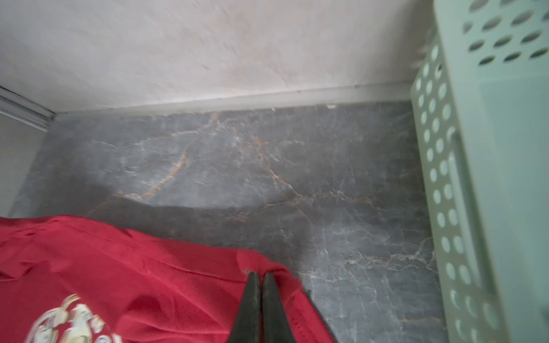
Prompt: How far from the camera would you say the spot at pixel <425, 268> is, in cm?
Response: Estimated at 14.3 cm.

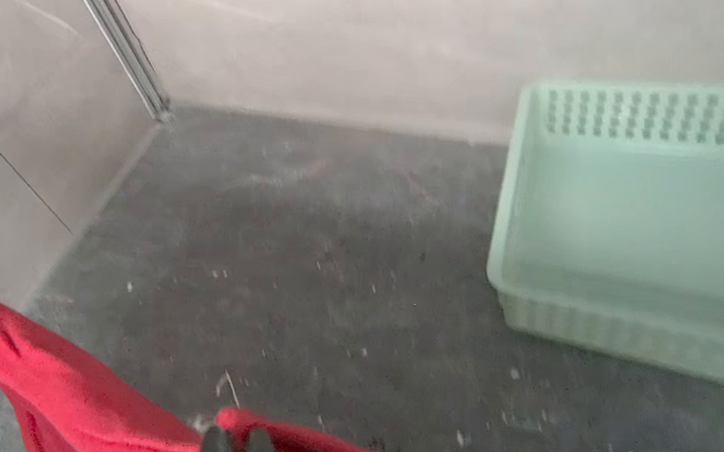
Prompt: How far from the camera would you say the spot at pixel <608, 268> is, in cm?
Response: Estimated at 56.7 cm.

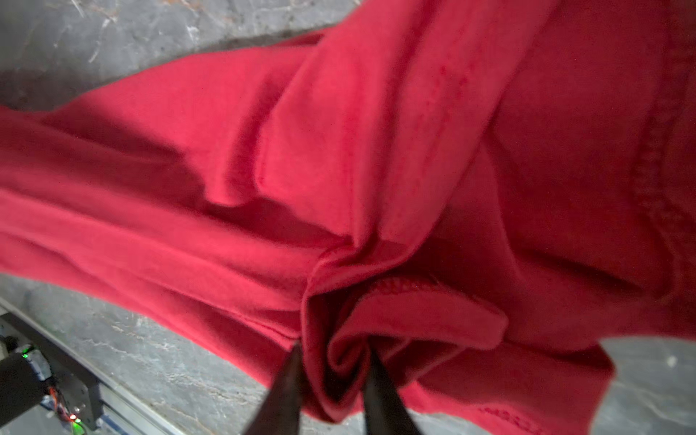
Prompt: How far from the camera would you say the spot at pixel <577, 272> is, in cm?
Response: Estimated at 7.4 cm.

